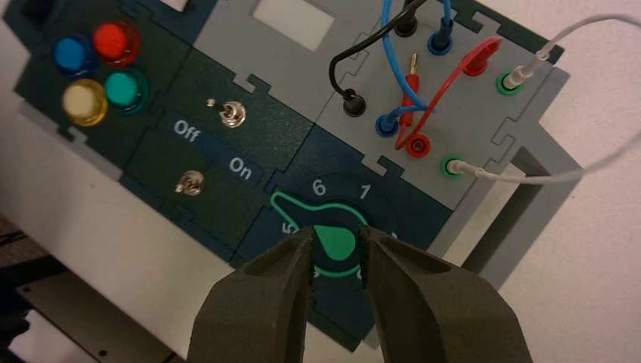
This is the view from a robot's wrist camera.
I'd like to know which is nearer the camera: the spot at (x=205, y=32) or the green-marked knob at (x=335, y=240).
the green-marked knob at (x=335, y=240)
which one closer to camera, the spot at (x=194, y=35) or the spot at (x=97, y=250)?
the spot at (x=194, y=35)
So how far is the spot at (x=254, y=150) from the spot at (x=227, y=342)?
0.150 meters
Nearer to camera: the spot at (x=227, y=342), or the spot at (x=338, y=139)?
the spot at (x=227, y=342)
